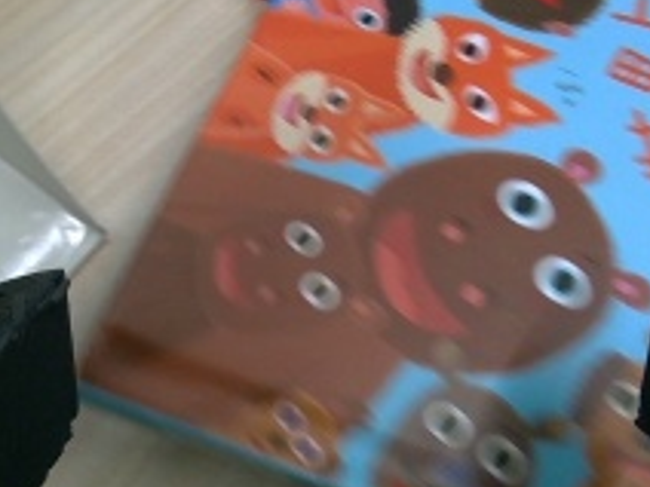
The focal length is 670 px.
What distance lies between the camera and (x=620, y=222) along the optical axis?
0.414 ft

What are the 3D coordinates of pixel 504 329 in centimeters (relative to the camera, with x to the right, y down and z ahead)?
(3.1, 1.5, 11.8)

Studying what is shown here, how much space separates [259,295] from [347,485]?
0.036 meters

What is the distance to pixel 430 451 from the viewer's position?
0.366 feet

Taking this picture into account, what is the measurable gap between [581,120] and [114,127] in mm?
104

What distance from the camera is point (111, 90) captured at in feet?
0.531

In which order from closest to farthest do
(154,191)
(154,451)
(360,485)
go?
(360,485), (154,451), (154,191)

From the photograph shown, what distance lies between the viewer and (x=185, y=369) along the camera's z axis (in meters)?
0.115

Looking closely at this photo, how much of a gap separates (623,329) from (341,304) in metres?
0.050

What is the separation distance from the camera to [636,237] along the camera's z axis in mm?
125

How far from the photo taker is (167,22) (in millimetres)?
172

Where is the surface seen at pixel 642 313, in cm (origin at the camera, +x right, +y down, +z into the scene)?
(5.6, 1.3, 12.0)

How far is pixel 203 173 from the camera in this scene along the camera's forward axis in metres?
0.126

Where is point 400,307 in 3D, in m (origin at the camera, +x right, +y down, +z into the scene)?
(0.013, 0.011, 0.118)

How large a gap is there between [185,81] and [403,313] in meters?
0.086

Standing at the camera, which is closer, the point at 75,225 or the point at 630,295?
the point at 630,295

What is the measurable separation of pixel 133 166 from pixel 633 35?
11.3cm

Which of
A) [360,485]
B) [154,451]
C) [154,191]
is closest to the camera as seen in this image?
[360,485]

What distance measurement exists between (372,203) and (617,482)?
2.48 inches

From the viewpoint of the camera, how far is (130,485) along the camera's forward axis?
5.01 inches

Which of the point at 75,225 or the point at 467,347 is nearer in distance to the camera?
the point at 467,347

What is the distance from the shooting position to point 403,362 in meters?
0.115

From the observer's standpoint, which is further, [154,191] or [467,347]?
[154,191]
